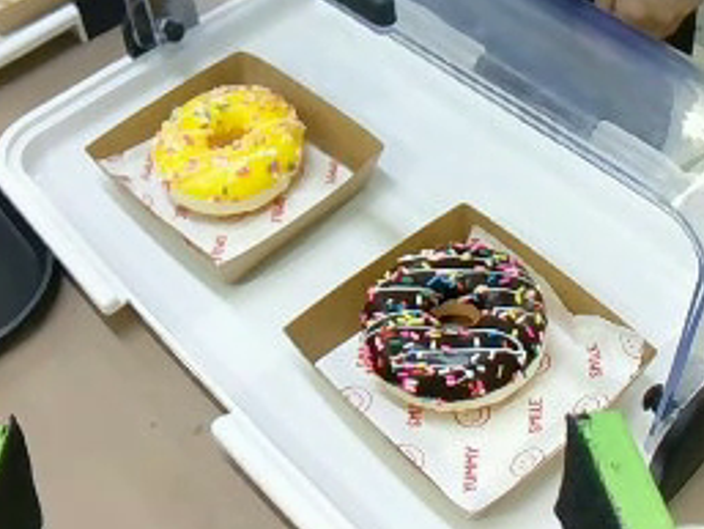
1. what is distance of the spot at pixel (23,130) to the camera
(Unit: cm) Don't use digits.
Sixty-three centimetres.
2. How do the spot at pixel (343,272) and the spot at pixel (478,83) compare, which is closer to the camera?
The spot at pixel (478,83).
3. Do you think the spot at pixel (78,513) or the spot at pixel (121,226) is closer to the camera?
The spot at pixel (78,513).
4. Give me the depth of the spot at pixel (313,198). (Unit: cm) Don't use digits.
Fifty-nine centimetres.
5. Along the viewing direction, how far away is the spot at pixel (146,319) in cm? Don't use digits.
Fifty-three centimetres.
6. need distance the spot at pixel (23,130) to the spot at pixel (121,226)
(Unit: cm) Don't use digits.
Eleven centimetres.
